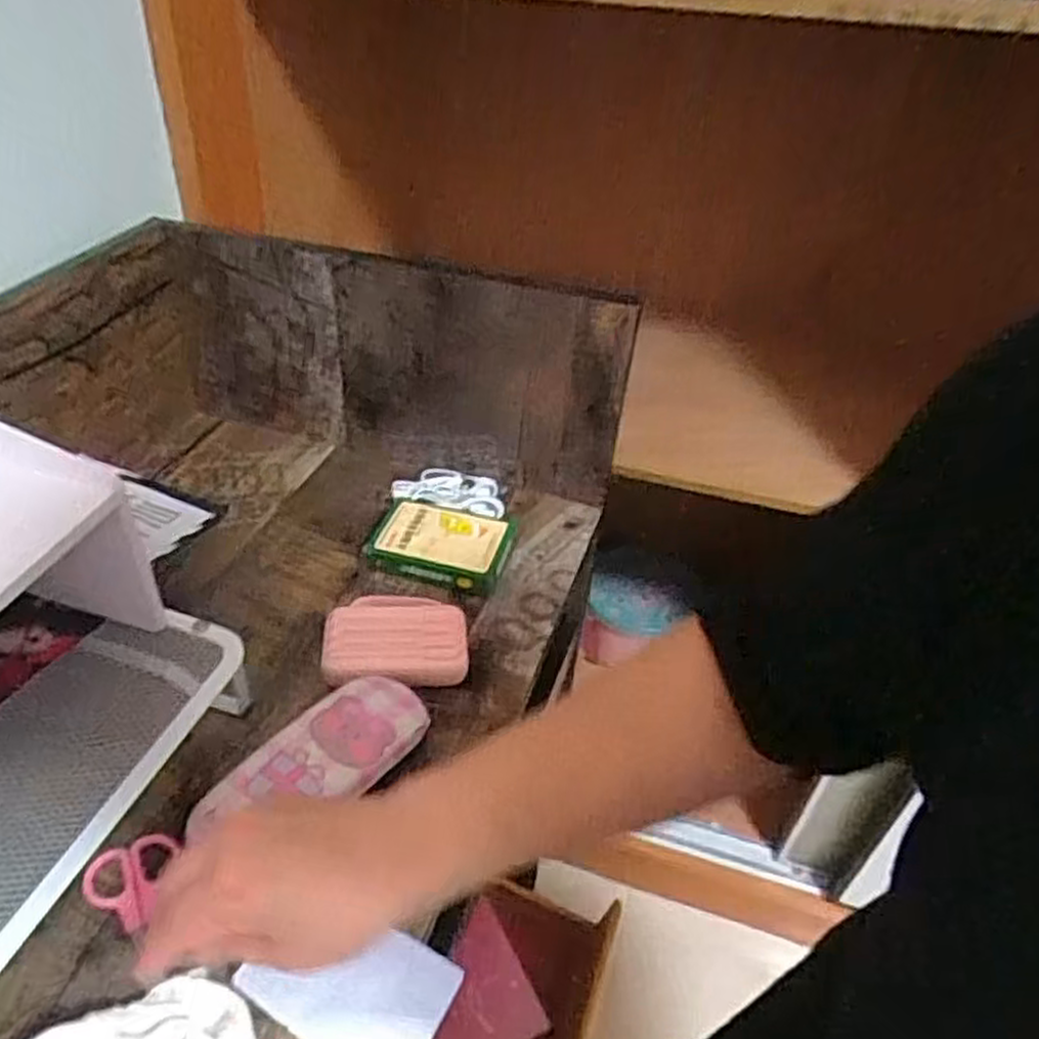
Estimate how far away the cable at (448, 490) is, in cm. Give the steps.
Edges: (392, 483), (504, 503)
True span ≈ 10.3 cm
Span in the image = √((504 - 392)² + (503 - 483)²) = 114 px
Focal length ≈ 800 px
Distance = focal length × true span / span in the image = 800 × 10.3 / 114 = 72.3 cm
